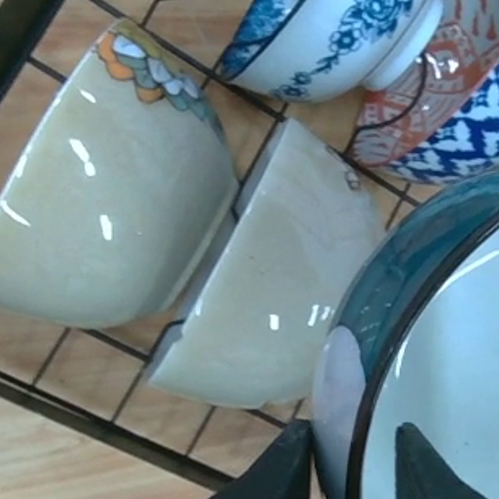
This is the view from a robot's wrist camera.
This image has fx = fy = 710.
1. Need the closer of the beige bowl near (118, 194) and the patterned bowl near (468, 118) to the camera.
Going with the beige bowl.
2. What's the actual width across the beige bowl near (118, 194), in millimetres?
Best guess: 61 millimetres.
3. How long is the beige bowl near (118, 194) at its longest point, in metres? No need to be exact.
0.10 metres end to end.
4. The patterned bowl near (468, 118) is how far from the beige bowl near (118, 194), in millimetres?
Estimated: 134 millimetres.
